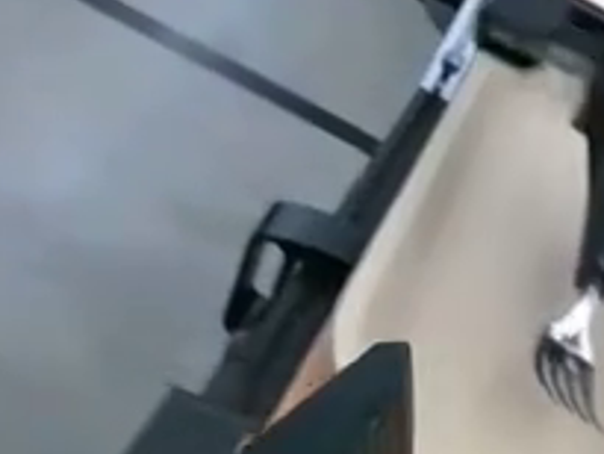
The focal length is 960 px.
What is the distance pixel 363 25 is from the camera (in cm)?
221.3

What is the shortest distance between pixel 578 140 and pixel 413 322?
0.619ft

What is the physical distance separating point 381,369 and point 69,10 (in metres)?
1.904

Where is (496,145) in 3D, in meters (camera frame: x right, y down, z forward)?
(0.096, -0.040, 0.460)

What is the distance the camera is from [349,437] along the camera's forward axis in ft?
0.259

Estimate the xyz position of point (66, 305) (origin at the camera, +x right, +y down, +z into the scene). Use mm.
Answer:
(-315, 107, 1384)

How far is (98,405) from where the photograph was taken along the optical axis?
1.279 meters

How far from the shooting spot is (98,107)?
67.31 inches

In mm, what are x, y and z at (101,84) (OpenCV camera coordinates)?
(-343, -253, 1760)

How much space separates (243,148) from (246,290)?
1396 mm

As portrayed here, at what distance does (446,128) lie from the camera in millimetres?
425

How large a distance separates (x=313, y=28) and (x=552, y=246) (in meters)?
1.783

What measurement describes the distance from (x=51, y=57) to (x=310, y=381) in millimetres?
1556

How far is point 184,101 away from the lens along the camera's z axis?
179.9cm

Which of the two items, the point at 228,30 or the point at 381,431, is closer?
the point at 381,431

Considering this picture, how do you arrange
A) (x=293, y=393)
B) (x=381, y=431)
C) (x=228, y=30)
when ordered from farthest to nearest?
(x=228, y=30)
(x=293, y=393)
(x=381, y=431)

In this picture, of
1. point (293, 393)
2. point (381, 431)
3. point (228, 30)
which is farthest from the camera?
point (228, 30)

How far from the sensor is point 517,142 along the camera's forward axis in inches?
18.45

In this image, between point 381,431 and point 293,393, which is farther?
point 293,393

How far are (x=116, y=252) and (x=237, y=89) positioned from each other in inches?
20.32

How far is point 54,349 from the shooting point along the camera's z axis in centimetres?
132.5

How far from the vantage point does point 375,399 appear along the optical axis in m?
0.087
